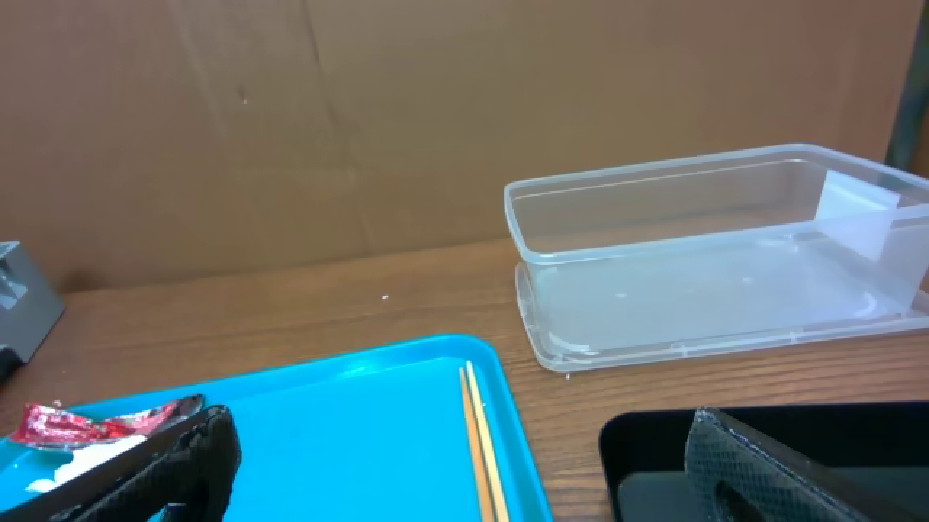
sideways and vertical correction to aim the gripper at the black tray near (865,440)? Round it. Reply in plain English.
To aim the arm at the black tray, jog it 22 cm to the right and 13 cm down.
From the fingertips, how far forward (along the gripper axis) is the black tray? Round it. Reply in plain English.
Counting only the direction the gripper points, the black tray is ahead of the jaw tips by 12 cm.
